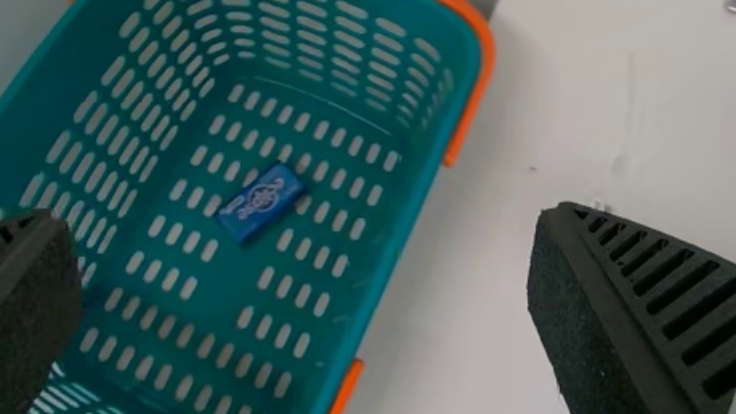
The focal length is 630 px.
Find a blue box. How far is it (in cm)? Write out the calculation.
Location: (263, 201)
Edge pixels: (230, 230), (294, 175)
Size in the image = sqrt((294 - 230)^2 + (230 - 175)^2) = 84 px
Real size ≈ 7.4 cm
Distance = focal length * real size / size in the image = 630 * 7.4 / 84 = 55.5 cm
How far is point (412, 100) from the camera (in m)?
0.529
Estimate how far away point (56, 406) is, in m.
0.421
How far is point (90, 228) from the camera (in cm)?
50.1
